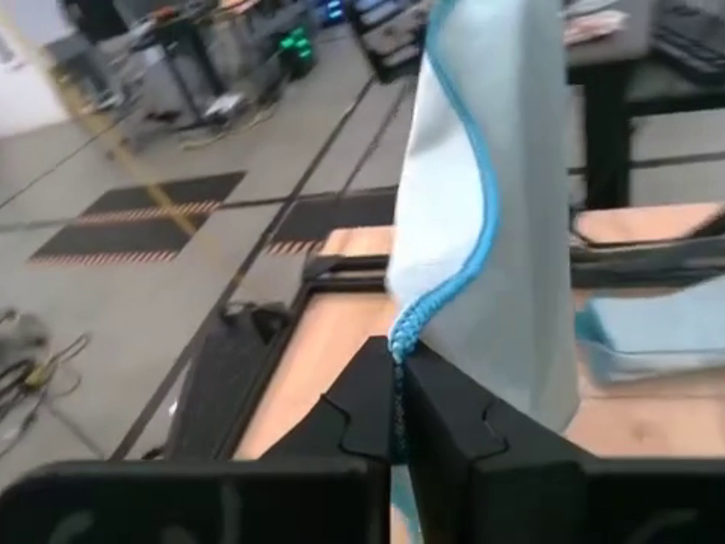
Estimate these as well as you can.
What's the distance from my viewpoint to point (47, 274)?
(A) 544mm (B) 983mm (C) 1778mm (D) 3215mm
(D)
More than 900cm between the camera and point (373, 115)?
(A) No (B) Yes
(A)
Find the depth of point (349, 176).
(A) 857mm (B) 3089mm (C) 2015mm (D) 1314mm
(B)
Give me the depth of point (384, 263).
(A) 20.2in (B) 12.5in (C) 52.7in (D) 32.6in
(D)
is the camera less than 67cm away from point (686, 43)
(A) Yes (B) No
(B)
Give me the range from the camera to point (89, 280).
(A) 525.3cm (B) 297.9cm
(B)
